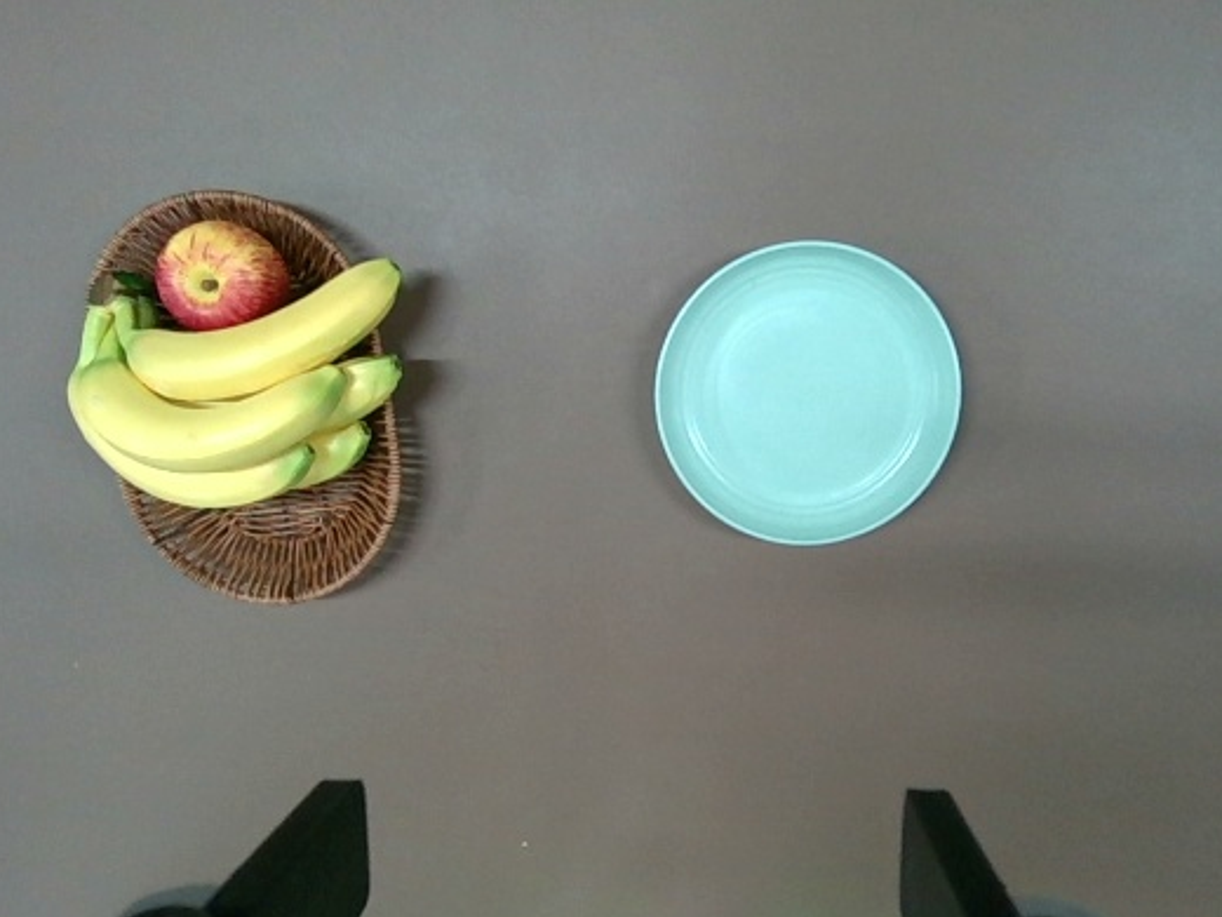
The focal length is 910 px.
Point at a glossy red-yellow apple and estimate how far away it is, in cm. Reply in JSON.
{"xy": [219, 276], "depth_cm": 55.6}
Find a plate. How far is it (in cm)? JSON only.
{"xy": [809, 379], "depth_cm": 61.5}
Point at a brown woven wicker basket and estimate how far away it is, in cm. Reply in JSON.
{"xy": [297, 546], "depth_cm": 65.7}
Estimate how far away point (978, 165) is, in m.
0.582
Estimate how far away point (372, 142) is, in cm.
60.2
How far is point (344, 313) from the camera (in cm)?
55.8
